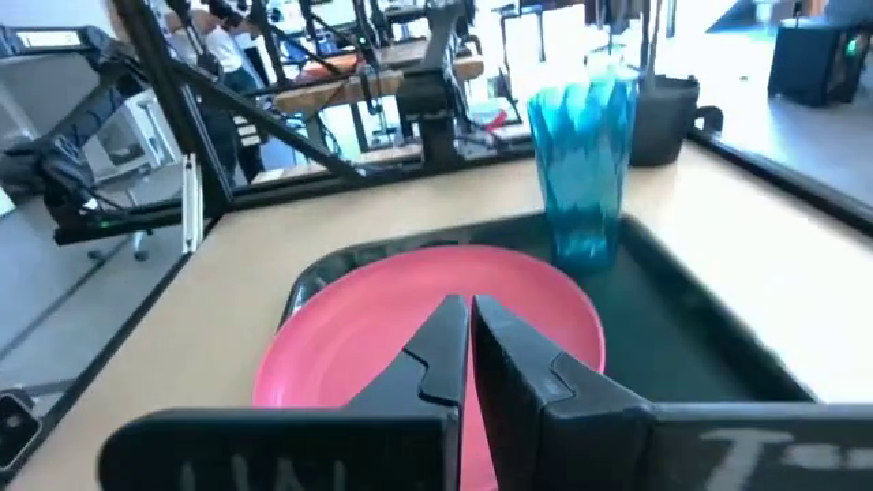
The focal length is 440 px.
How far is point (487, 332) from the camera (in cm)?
8.3
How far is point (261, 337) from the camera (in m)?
0.431
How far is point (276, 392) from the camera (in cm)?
32.0
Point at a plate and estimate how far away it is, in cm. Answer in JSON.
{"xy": [368, 340], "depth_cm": 38.1}
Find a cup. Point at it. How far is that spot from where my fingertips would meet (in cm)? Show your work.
Where the fingertips would meet: pixel (477, 321), depth ≈ 10.9 cm
Cup: pixel (584, 162), depth ≈ 36.6 cm
Forward = object depth - fingertip depth = 36.6 - 10.9 = 25.7 cm
Right of the fingertips ≈ 11.4 cm
Down from the fingertips ≈ -8.8 cm
Straight-line distance = sqrt(forward^2 + right^2 + down^2) = sqrt(25.7^2 + 11.4^2 + (-8.8)^2) = 29.5 cm
